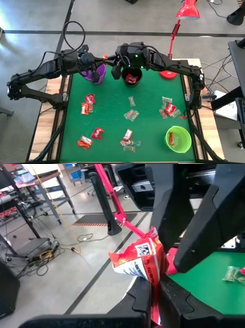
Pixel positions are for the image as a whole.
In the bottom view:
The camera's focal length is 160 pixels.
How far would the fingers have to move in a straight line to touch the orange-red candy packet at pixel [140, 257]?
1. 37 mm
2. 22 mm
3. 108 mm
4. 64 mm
2
